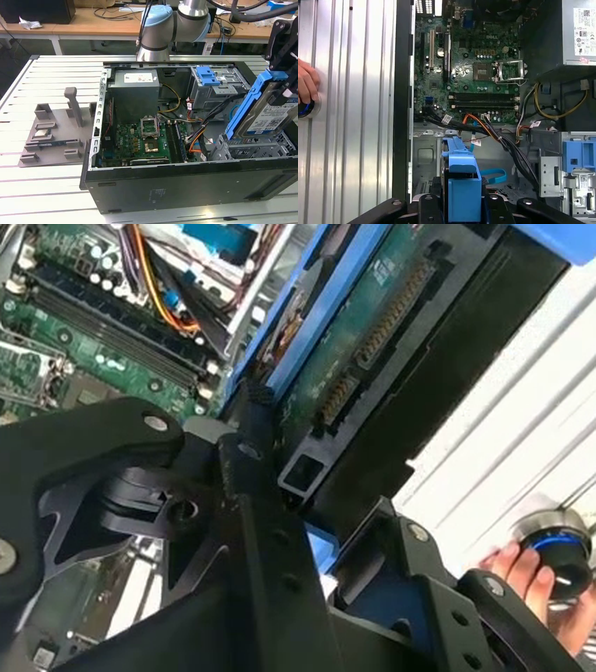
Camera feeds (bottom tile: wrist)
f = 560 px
Which lies at the greater depth: point [3, 293] or the blue-ringed button at [557, 549]? Tell me briefly. Answer: The blue-ringed button at [557, 549] is the farther one.
Looking at this photo, what's the depth of point [86, 361]? Tell me briefly. Answer: The camera is 415 millimetres from point [86, 361].
Is point [546, 322] more remote from the camera than point [491, 637]? (Y/N) Answer: Y.
Would you say point [128, 385] lies more than 300 millimetres from where the camera is? (Y/N) Answer: Y.
Let me know the depth of point [165, 482]. Tell me briefly. Answer: 106 millimetres from the camera.
What distance separates point [20, 341] from the camera? Tell me briefly. Answer: The depth is 400 millimetres.
Please give distance of the blue-ringed button at [557, 549] from point [3, 293]. Tell me briefly. Answer: Around 480 millimetres.
